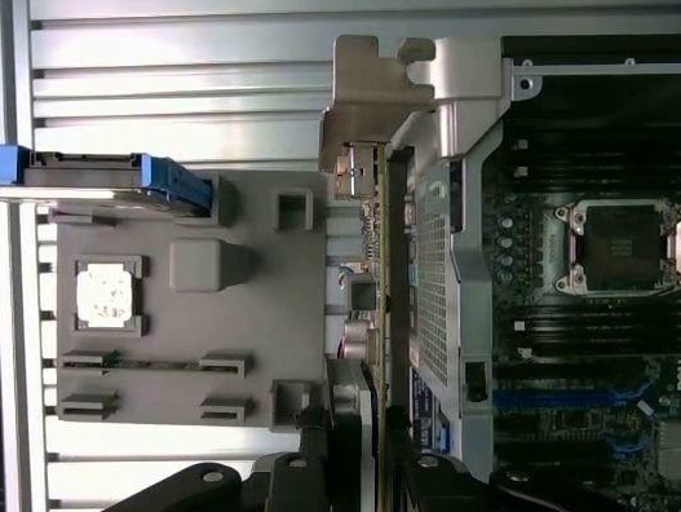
The spot at (x=523, y=208) is it farther from camera than the spot at (x=371, y=45)? Return a boolean.
true
Which of these is closer to the viewer: the spot at (x=43, y=374) or the spot at (x=226, y=499)?
spot at (x=226, y=499)
What's the z-distance of the spot at (x=503, y=190) from the camera in centimeters? Round it. Digits only.
40
What's the distance to the spot at (x=274, y=211) from the camera position in centimeters? Round it. Digits only.
37
